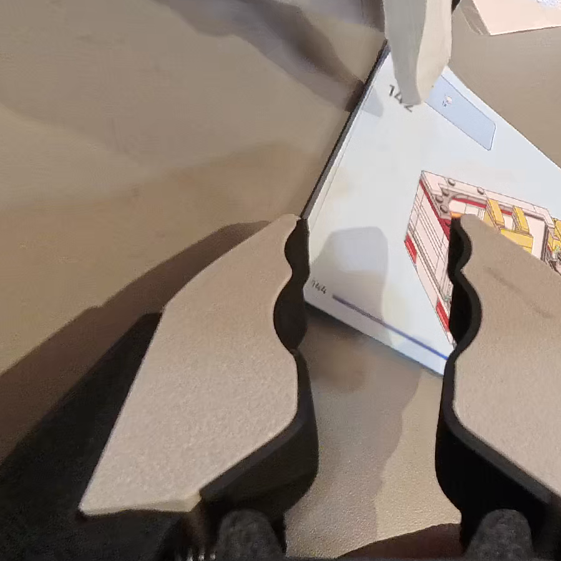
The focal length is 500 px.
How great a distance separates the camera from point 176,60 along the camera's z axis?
0.161 m

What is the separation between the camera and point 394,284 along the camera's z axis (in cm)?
16.6

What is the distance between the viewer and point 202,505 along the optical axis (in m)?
0.068

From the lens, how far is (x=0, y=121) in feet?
0.453

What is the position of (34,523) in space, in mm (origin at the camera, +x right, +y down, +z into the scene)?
(-28, 29, 70)

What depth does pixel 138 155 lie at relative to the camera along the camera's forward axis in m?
0.149

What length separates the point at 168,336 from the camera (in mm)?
94

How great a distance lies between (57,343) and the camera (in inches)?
5.11

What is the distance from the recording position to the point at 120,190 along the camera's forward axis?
0.144 m

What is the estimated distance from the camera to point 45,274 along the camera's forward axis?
0.435 ft

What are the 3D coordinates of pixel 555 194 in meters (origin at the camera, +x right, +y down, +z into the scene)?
(0.131, -0.041, 0.217)

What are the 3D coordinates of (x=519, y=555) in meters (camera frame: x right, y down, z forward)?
(0.027, 0.031, 0.054)
